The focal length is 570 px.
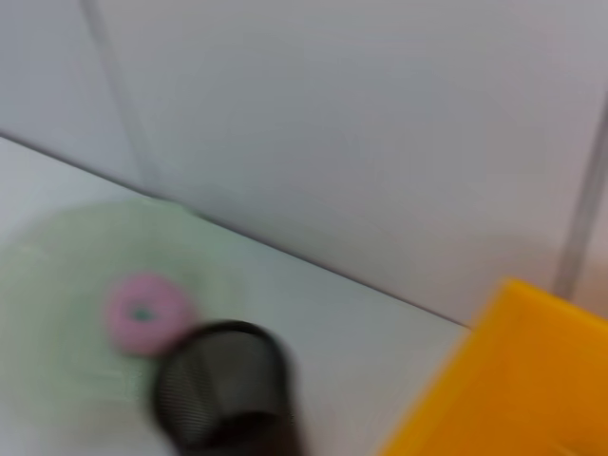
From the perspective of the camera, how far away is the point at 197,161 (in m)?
0.570

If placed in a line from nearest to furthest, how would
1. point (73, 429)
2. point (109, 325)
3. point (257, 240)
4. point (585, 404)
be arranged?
point (585, 404), point (73, 429), point (109, 325), point (257, 240)

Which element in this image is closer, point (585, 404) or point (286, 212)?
point (585, 404)

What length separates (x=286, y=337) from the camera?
48.6 cm

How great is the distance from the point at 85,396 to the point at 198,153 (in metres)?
0.240

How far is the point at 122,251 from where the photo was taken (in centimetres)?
55.9

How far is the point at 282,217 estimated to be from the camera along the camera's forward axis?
54.2 centimetres

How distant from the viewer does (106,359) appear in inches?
18.87

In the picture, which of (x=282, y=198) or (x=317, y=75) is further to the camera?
(x=282, y=198)

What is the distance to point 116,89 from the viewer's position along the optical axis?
57.8 cm

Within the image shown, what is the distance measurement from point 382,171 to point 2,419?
13.77 inches

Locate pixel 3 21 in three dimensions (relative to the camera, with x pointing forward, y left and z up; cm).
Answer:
(62.6, 33.2, 22.5)

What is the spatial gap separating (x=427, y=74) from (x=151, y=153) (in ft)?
1.144

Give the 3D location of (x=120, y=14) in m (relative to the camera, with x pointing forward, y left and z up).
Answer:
(0.502, 0.164, 0.186)

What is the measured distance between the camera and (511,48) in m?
0.321

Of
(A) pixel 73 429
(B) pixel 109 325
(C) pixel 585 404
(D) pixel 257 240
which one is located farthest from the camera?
(D) pixel 257 240

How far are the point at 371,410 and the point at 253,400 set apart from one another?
10.7 cm

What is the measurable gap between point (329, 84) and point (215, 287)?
0.226 metres

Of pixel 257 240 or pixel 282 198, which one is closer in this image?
pixel 282 198

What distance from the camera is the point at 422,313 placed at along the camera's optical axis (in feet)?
1.622

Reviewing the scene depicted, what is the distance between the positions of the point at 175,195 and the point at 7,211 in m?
0.201

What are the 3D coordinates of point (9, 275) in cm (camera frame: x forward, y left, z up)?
(58.0, 30.0, -4.6)

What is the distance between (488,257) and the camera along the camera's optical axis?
0.422m
